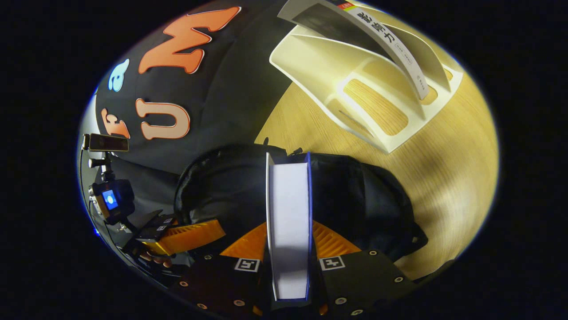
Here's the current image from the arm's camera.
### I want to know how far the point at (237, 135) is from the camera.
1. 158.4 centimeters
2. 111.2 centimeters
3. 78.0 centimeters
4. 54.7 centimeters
3

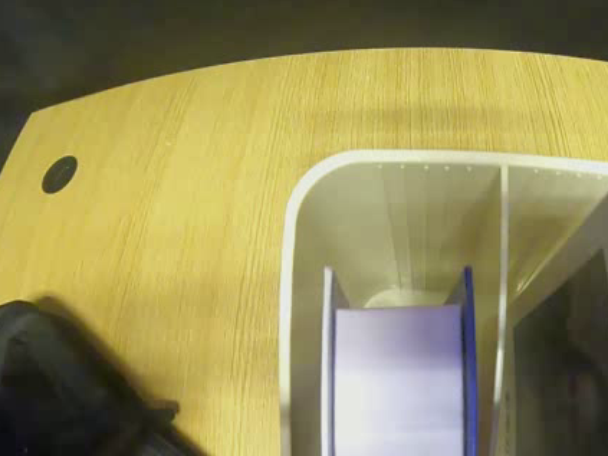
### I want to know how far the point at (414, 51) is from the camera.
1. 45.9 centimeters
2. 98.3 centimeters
1

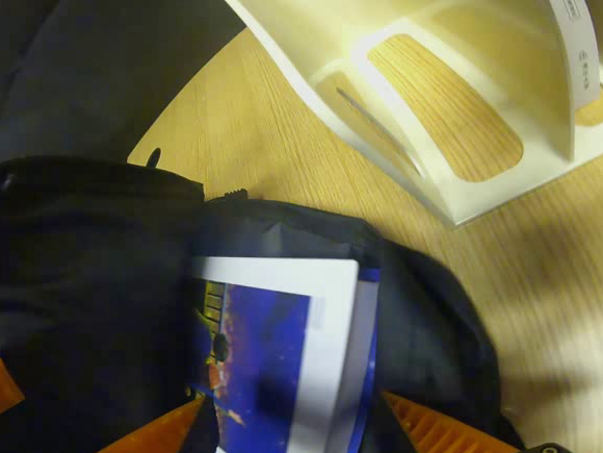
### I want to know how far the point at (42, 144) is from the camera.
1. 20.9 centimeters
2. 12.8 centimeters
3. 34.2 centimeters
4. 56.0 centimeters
4

